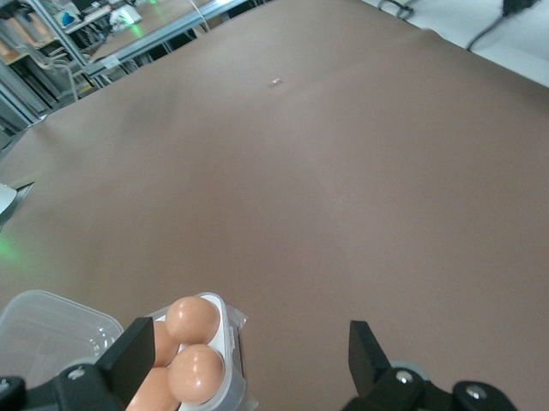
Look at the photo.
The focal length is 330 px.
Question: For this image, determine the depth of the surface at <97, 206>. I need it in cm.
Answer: 58.2 cm

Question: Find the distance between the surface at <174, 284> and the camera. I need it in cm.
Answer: 38.1 cm

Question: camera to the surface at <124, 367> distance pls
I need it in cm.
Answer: 12.1 cm

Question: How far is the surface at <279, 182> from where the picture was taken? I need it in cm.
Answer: 44.1 cm

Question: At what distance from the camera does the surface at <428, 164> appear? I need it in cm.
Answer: 36.7 cm

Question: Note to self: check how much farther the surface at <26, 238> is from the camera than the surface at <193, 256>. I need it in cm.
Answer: 19.2 cm

